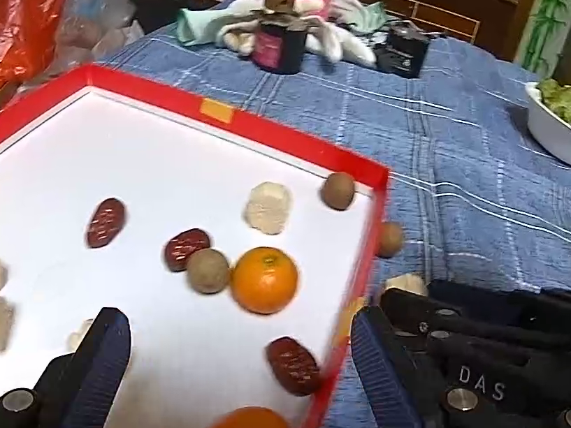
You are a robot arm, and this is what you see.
Left/right direction to push the red plastic bag at pixel (6, 12) to the brown fruit at pixel (208, 267): right.
the depth move for the brown fruit at pixel (208, 267) to reach the red plastic bag at pixel (6, 12), relative to the camera, is farther
Sliding the brown fruit at pixel (208, 267) over to the red plastic bag at pixel (6, 12) would move it in the image in this vertical direction: up.
